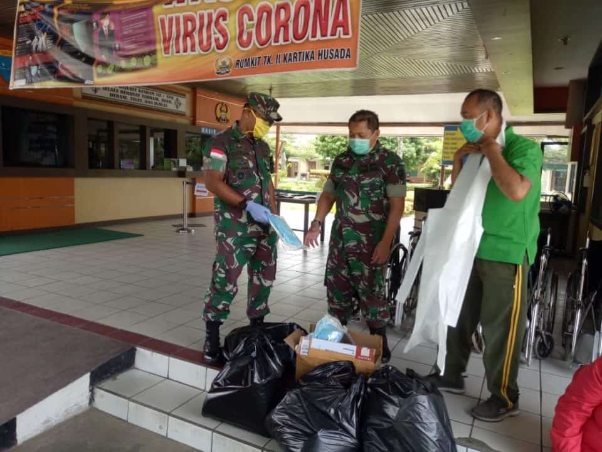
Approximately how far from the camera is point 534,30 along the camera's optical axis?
5.32 m

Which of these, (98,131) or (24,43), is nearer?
(24,43)

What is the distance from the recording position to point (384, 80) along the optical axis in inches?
326

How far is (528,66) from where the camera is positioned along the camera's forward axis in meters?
6.12

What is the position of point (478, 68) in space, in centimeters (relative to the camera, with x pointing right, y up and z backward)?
(287, 255, -727)

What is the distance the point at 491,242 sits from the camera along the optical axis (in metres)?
2.07

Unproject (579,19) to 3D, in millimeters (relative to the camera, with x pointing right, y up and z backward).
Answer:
(3031, 2240, -4879)

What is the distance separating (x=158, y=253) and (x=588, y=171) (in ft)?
18.8

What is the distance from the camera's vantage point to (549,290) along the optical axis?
129 inches

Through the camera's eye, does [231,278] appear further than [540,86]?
No

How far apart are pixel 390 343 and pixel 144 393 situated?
1628 millimetres

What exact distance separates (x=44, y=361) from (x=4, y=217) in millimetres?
4957

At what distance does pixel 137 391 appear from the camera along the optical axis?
2.57m

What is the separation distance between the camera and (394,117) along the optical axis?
12344 mm

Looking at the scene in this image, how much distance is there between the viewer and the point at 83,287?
418 cm

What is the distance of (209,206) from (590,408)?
30.7 feet

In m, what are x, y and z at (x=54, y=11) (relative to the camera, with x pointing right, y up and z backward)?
(-2.10, 1.82, -3.81)

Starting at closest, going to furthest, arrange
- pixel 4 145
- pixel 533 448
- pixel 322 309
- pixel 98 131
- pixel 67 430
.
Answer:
pixel 533 448
pixel 67 430
pixel 322 309
pixel 4 145
pixel 98 131

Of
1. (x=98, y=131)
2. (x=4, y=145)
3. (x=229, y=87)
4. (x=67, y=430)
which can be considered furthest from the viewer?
(x=229, y=87)

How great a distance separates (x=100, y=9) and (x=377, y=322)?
129 inches

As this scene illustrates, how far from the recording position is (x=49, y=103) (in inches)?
272

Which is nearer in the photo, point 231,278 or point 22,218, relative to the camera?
point 231,278

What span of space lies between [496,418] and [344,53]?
6.86 feet
